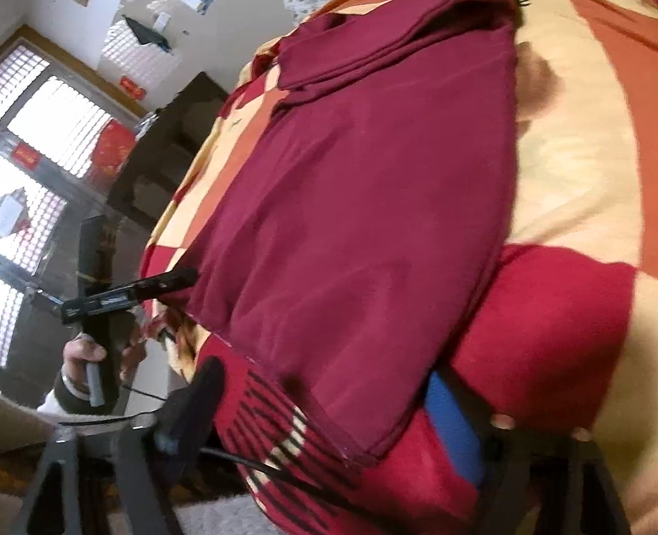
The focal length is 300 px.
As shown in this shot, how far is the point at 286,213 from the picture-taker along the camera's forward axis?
225mm

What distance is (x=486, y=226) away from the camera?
116mm

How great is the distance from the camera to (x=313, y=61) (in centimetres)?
33.9

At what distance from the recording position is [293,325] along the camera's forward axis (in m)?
0.153

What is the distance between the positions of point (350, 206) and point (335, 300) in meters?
0.066

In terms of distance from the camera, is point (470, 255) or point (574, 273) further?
point (470, 255)

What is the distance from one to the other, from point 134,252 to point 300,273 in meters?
2.496

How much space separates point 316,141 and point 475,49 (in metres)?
0.165

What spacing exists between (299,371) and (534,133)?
0.177 meters

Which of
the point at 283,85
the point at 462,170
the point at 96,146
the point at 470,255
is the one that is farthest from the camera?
the point at 96,146

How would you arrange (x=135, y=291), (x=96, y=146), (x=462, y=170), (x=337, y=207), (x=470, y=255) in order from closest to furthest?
(x=470, y=255), (x=462, y=170), (x=337, y=207), (x=135, y=291), (x=96, y=146)

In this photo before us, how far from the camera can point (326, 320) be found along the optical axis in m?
0.145

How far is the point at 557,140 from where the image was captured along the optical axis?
4.30 inches

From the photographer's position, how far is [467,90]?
15.9 centimetres

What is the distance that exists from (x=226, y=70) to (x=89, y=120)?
51.21 inches

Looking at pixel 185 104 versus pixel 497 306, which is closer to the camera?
pixel 497 306

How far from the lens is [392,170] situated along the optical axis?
0.174 metres

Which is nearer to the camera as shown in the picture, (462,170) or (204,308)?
(462,170)

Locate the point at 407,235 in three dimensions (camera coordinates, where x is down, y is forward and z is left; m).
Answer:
(-0.016, 0.143, -0.038)

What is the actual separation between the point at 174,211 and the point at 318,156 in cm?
40.8

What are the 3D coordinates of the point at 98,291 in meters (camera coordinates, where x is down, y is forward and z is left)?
(0.022, 0.240, 0.236)

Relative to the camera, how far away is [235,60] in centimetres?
142.8

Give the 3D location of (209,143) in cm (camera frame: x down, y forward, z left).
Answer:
(-28.9, 61.3, 27.4)
